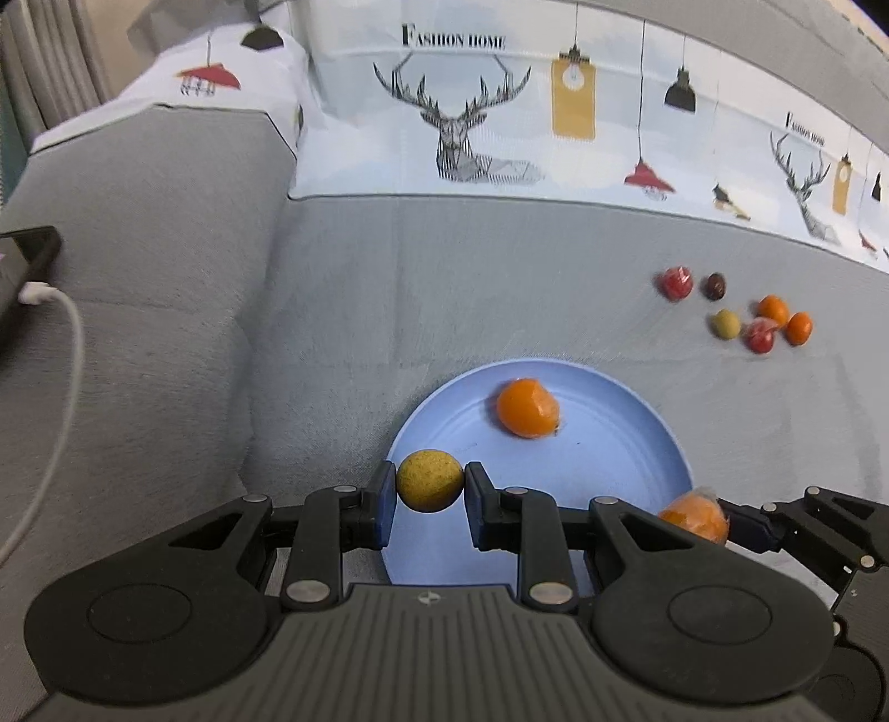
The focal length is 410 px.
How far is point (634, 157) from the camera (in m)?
0.454
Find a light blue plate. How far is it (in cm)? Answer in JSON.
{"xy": [623, 445], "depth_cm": 25.8}
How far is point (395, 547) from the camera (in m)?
0.207
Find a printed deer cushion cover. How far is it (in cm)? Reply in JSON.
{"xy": [473, 111], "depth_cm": 43.7}
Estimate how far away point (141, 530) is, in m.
0.128
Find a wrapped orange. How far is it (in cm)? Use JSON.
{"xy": [695, 517], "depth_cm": 14.8}
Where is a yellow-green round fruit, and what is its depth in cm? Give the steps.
Position in the image: (429, 479)
Edge pixels: (430, 449), (430, 512)
Apparent size = 512 − 449 = 63 px
Physical size ≈ 2.2 cm
Distance from the camera = focal length × physical size / apparent size = 410 × 2.2 / 63 = 14.3 cm
